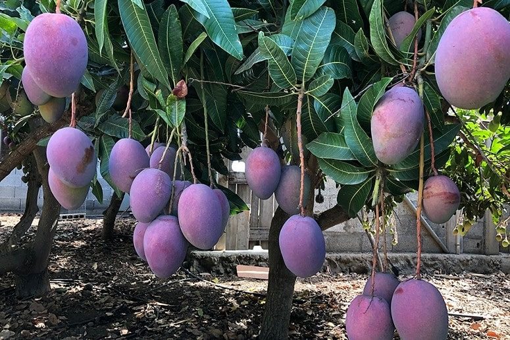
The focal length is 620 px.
depth of the tree trunk at pixel 41,240
[A] 2.5 m
[B] 4.8 m
[C] 1.3 m
[D] 9.0 m
-> B
